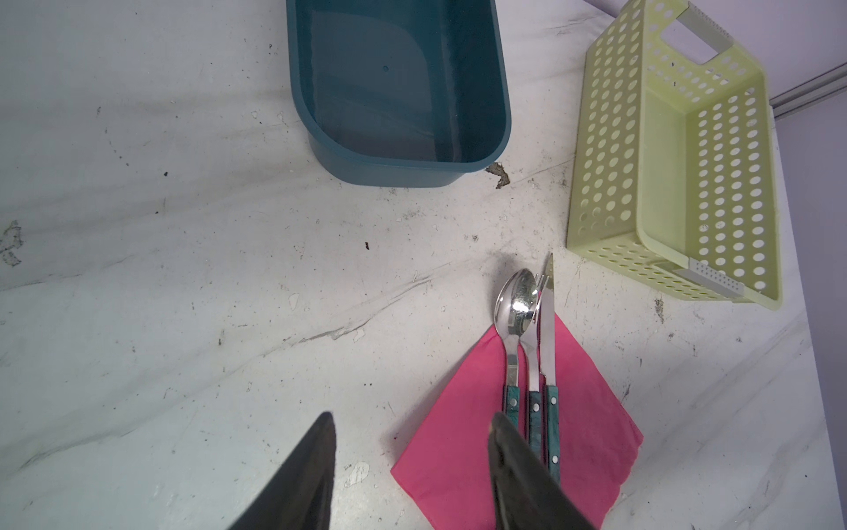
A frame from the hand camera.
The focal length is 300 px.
Would shifting the gripper to the left, as the camera sees it, shrink its sideways misalignment with the utensils seen at 531,357?
Answer: no
If the utensils seen at 531,357 were moved to the opposite side of the gripper, would it then be to the left of the gripper from the camera's view?
Answer: yes
